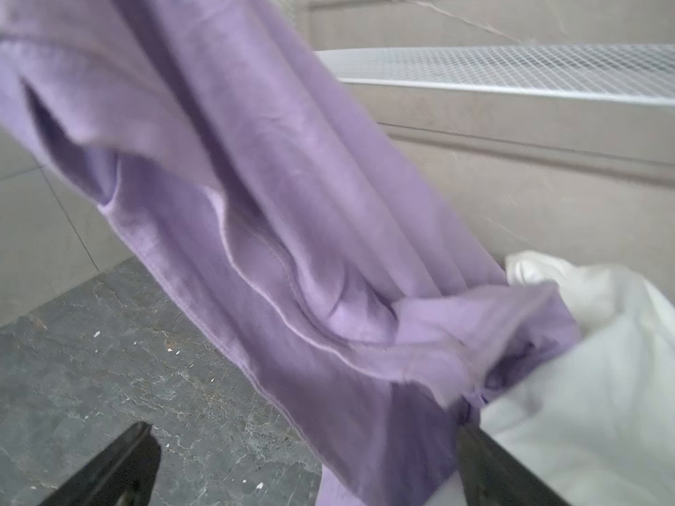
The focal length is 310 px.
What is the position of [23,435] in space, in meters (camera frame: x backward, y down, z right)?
(-0.312, 0.197, -0.361)

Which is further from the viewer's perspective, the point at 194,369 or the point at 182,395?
the point at 194,369

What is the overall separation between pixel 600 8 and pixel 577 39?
0.062 feet

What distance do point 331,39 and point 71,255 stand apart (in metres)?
0.596

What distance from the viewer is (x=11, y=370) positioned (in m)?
0.376

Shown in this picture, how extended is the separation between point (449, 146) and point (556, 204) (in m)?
0.119

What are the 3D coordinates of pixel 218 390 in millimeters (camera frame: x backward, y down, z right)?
(-358, 158, -147)

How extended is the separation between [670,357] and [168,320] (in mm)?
522

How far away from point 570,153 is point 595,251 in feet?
0.302

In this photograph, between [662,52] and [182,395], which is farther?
[182,395]

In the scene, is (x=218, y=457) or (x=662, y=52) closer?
(x=662, y=52)

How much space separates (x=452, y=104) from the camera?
348 millimetres

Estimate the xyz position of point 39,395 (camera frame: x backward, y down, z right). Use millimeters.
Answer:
(-349, 170, -381)

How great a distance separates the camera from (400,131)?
396mm

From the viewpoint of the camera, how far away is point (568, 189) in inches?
12.61

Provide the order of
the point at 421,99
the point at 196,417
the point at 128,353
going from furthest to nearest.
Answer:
the point at 128,353 > the point at 421,99 > the point at 196,417

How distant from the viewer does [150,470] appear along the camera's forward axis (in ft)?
0.271

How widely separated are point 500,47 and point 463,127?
71mm

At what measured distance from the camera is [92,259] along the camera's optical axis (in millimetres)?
588

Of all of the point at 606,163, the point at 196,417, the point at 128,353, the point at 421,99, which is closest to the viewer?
the point at 606,163

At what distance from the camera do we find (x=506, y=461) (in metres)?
0.078

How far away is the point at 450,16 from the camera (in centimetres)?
31.2

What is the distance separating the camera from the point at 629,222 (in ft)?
0.990
